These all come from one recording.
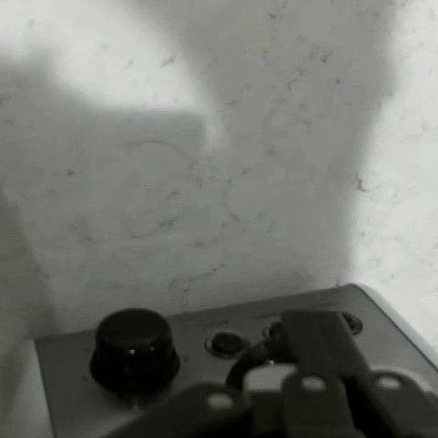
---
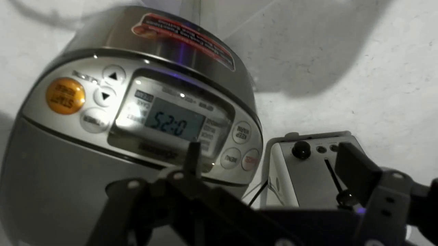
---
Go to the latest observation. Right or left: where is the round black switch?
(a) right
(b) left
(a)
